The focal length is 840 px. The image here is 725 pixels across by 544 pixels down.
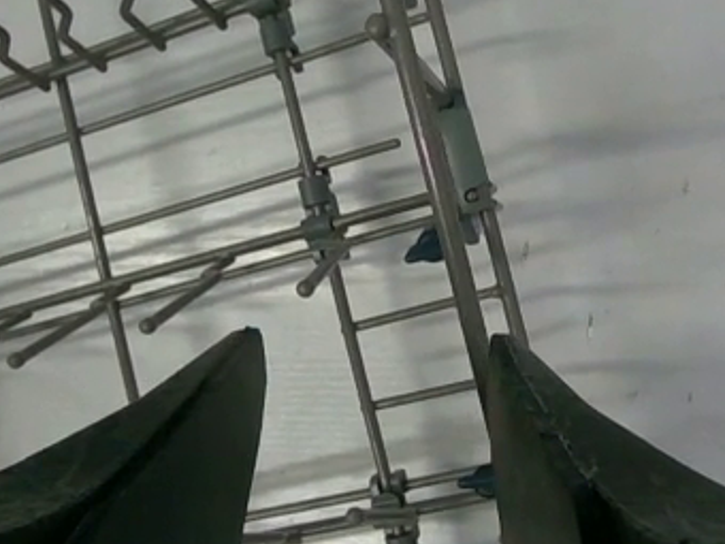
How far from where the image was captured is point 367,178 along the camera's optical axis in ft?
1.08

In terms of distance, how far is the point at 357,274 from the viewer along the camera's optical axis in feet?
1.08

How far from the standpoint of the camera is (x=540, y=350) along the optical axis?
12.28 inches

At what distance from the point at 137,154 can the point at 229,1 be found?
2.96 inches

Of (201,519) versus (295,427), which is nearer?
(201,519)

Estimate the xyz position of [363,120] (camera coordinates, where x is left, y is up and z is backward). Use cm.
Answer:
(-0.1, 5.9, -32.9)

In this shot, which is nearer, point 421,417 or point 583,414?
point 583,414

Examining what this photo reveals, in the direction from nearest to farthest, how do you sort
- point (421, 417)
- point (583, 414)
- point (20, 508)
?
point (20, 508) → point (583, 414) → point (421, 417)

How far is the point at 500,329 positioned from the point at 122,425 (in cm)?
22.6

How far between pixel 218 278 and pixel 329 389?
0.06 metres

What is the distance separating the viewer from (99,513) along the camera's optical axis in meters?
0.07

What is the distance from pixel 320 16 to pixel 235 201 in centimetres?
8.2

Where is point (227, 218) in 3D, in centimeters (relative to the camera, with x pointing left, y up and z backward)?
(5.5, 2.2, -34.5)

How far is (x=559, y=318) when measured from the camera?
1.017ft

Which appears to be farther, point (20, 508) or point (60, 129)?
point (60, 129)

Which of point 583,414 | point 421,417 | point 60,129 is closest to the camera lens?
point 583,414

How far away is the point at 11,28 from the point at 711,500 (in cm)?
36.9

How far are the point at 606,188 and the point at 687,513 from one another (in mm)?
248

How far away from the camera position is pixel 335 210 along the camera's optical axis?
0.30 m

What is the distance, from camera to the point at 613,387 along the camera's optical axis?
30.5 cm

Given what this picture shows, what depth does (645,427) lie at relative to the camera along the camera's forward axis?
0.30 meters

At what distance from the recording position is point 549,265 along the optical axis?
311 mm

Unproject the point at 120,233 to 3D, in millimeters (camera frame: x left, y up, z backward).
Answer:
(101, 16, -357)
